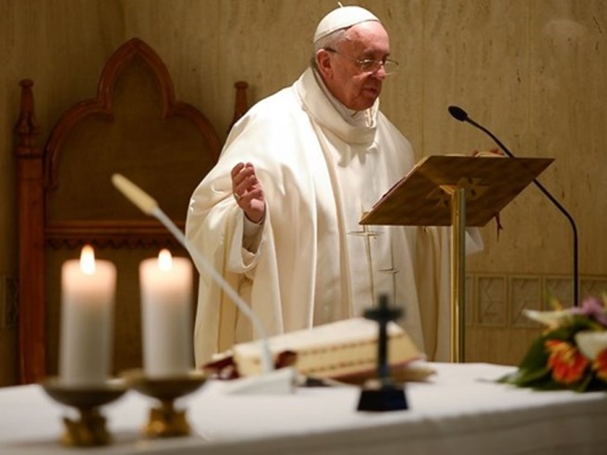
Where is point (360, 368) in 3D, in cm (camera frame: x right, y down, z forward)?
(13, 33, 711)

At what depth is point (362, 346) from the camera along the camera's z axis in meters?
7.07

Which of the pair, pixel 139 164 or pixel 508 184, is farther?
pixel 139 164

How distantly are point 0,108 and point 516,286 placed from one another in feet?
10.1

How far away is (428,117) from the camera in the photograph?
1702 cm

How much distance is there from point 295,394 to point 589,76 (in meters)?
10.2

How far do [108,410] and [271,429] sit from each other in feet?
2.12

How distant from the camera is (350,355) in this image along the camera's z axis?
23.3 ft

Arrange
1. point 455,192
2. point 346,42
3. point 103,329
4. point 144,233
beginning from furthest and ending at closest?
point 144,233
point 346,42
point 455,192
point 103,329

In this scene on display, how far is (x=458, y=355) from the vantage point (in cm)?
1147

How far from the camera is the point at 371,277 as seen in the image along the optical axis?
13672 mm

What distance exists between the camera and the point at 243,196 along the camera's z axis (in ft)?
39.7

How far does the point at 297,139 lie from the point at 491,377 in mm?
6025

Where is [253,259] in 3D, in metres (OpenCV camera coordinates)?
(-0.21, 0.14, 12.87)

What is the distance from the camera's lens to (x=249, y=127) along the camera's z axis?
542 inches

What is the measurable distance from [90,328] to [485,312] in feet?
39.3

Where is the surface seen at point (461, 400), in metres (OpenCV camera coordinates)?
(0.35, 0.38, 6.77)

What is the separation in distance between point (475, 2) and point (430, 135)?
781 millimetres

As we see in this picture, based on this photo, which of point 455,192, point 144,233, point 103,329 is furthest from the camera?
point 144,233

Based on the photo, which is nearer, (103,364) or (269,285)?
(103,364)

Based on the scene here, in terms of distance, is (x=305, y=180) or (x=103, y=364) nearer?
(x=103, y=364)

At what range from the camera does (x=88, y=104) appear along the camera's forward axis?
16.3m

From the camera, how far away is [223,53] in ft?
56.9
